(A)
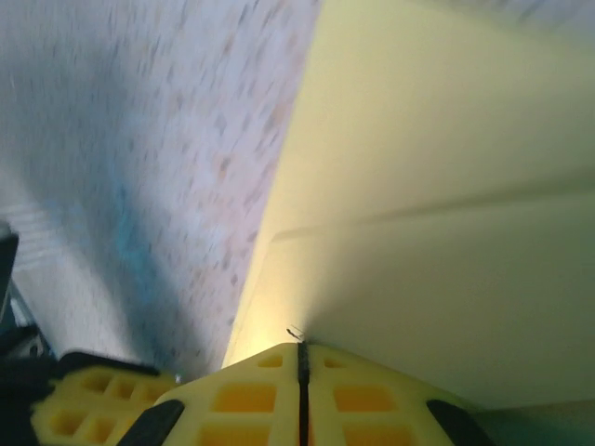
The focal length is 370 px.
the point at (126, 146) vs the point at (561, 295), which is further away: point at (126, 146)
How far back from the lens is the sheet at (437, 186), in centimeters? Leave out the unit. 6.1
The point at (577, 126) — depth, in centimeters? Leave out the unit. 4.6
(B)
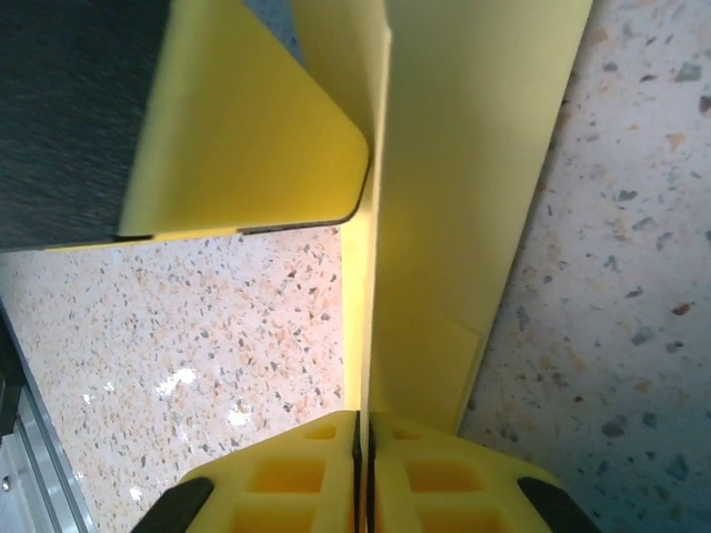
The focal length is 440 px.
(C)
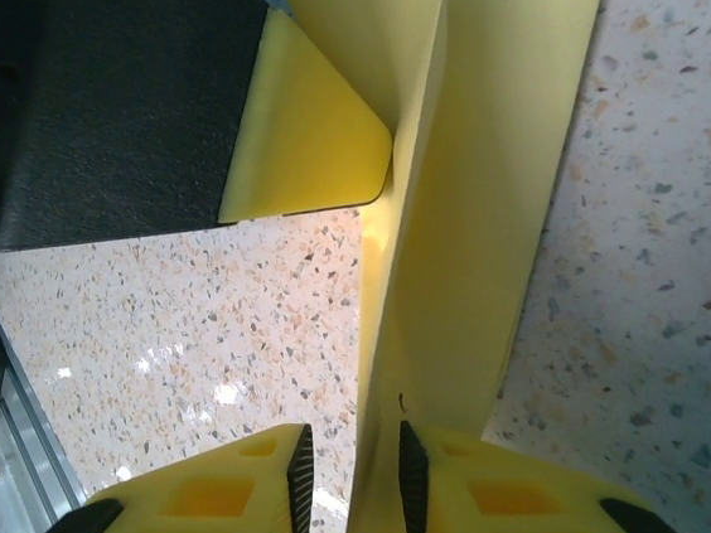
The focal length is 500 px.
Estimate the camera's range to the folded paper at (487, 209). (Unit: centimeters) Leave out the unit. 9.8
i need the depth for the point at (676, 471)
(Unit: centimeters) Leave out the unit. 8.3
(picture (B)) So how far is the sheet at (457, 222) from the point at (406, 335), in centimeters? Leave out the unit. 2.5
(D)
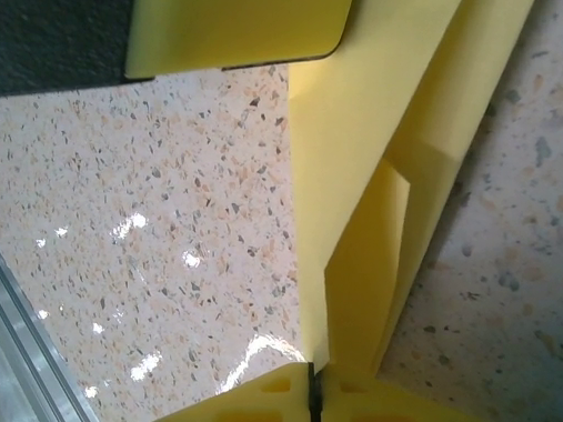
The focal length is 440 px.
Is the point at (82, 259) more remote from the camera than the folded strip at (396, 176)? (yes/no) Yes.
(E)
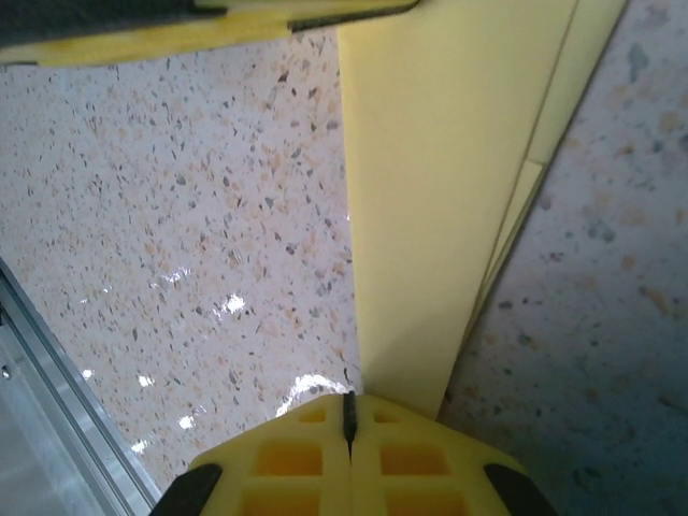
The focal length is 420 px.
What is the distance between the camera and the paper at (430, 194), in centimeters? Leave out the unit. 7.7
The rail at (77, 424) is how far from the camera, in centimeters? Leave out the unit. 22.9
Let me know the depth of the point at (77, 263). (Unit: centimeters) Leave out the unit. 18.1
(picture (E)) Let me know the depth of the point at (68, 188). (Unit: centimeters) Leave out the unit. 17.1
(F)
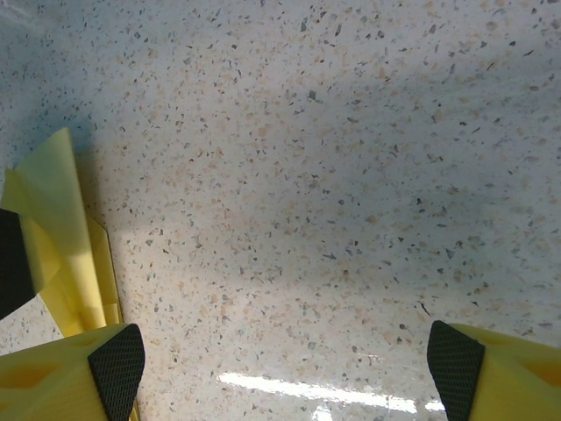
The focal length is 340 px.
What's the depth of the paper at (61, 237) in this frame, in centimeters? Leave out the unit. 19.2
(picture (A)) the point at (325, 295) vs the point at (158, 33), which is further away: point at (158, 33)
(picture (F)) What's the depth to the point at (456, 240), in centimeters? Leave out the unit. 12.3
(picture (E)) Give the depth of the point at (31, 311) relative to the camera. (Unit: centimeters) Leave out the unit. 23.6
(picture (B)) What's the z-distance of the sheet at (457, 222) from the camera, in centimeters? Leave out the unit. 8.3
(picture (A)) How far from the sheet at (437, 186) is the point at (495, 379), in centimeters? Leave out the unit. 3.4
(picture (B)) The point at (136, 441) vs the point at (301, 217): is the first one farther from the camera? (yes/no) Yes.
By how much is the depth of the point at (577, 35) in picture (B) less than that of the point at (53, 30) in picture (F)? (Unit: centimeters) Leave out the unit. 14.0
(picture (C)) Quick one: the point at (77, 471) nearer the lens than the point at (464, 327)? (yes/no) No.
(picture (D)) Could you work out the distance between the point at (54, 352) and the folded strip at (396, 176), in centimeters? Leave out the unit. 22.1
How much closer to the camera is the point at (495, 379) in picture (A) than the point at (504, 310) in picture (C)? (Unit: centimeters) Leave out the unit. 3.7
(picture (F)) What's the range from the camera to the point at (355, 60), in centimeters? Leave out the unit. 13.9
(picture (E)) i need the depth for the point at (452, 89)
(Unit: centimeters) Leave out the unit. 7.1
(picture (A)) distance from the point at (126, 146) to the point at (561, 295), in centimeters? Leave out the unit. 14.9
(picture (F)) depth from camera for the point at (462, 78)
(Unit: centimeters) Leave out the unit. 12.3
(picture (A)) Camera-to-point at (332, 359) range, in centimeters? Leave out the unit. 7.9
